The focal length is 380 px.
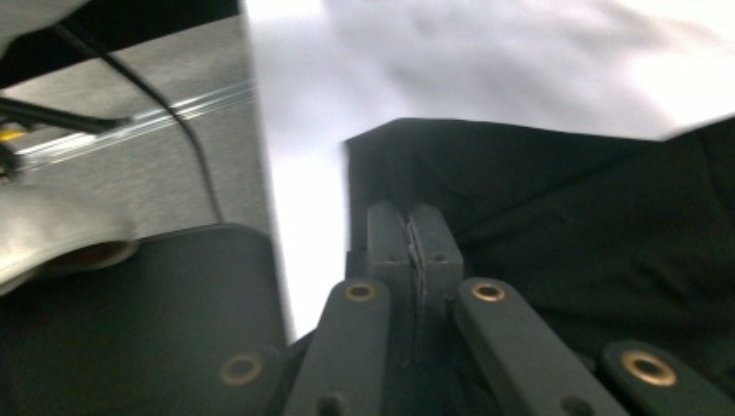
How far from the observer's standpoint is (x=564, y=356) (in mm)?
55

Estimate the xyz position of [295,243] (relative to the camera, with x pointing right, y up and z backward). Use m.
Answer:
(-0.022, -0.011, -0.119)

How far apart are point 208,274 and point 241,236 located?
5.8 cm

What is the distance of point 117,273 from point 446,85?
26.4 centimetres

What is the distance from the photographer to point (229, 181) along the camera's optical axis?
1022mm

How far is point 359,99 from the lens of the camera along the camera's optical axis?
16.2 cm

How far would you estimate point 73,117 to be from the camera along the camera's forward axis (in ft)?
3.482

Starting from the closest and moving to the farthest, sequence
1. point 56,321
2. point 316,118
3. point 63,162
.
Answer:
point 316,118 < point 56,321 < point 63,162

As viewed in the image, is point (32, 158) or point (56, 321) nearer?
point (56, 321)

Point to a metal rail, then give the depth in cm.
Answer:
(155, 122), 115.3 cm

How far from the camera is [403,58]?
17.3 centimetres

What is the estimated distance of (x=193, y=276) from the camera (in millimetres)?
285

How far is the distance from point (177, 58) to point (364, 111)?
4.575 feet

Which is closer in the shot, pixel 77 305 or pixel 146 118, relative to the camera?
pixel 77 305

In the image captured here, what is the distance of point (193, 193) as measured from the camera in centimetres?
101.4

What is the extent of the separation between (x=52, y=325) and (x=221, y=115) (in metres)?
0.996

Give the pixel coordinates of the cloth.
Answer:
(564, 226)

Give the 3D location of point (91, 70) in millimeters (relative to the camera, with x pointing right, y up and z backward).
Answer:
(-966, 487, -1310)

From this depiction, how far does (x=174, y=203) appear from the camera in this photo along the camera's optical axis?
1005 millimetres
